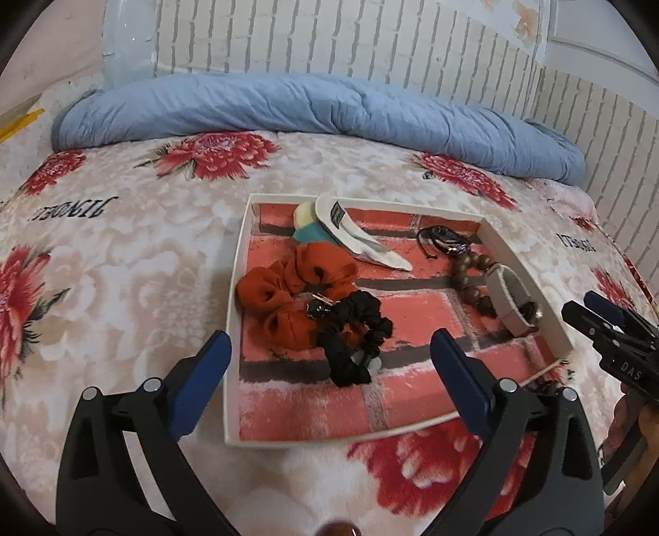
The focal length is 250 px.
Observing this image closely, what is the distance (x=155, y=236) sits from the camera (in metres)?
0.240

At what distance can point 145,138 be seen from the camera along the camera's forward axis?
0.481m

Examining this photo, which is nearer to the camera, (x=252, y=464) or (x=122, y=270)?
(x=252, y=464)

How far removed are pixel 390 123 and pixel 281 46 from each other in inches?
23.34

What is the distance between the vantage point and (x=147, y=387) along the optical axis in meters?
0.062

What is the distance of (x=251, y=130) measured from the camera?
547mm

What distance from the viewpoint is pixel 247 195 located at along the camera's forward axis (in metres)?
0.326

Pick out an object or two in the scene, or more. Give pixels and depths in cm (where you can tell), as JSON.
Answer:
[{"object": "orange scrunchie", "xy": [297, 288], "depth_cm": 18.7}, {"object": "black scrunchie", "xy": [353, 330], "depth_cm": 17.7}, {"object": "shallow white tray", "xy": [529, 285]}]

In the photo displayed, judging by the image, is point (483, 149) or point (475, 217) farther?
point (483, 149)

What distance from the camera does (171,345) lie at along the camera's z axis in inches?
6.16

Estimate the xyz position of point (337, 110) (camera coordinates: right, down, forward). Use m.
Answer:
(0.021, -0.371, 0.545)

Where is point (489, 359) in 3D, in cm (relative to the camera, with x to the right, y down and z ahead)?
(15.0, 9.1, 19.2)

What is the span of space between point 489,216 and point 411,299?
304mm

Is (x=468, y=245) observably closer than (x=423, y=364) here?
No

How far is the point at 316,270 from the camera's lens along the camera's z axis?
0.184 meters

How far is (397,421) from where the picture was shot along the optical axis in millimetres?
147

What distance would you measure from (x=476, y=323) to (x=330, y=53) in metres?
1.027

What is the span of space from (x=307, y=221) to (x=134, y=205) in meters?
0.266
